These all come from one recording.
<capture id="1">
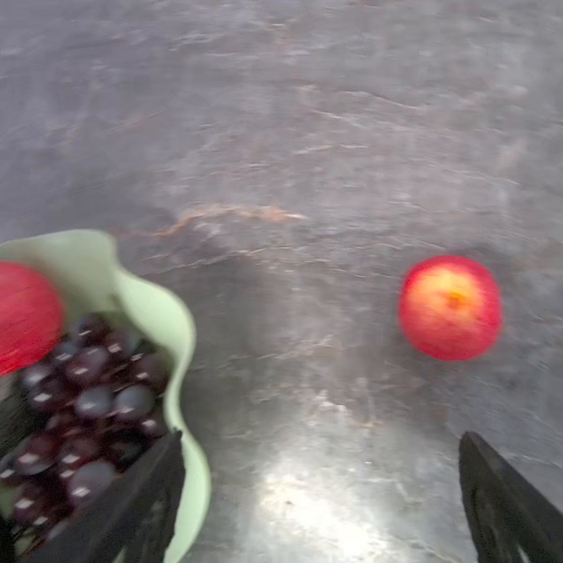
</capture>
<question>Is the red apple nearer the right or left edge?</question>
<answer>Right</answer>
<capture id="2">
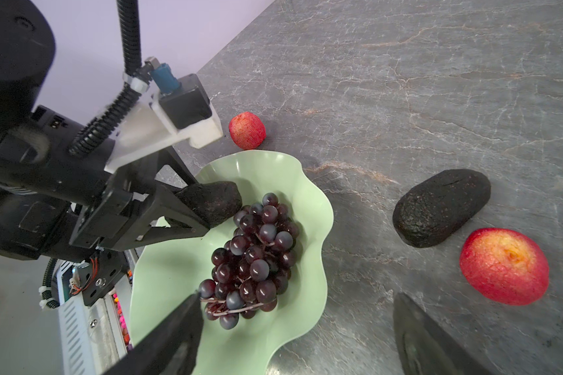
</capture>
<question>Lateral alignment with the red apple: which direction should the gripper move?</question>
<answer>Right</answer>
